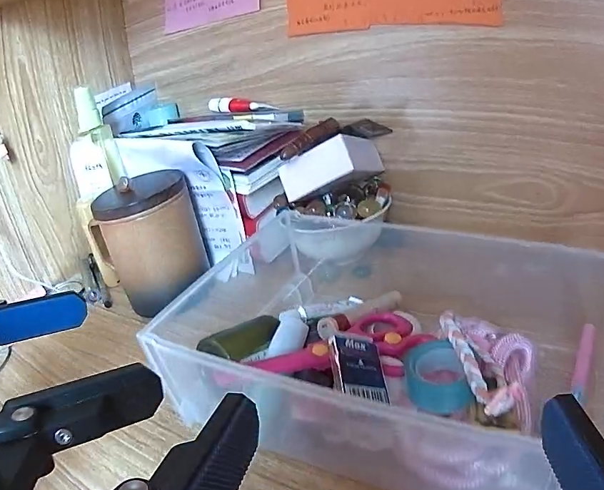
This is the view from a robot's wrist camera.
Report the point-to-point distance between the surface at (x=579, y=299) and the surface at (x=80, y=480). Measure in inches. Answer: approx 14 in
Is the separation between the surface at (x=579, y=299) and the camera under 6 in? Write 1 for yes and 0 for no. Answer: 0
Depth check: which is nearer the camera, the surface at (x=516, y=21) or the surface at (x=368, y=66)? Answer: The surface at (x=516, y=21) sits closer.
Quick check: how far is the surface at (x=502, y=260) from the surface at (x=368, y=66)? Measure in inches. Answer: ~9 in
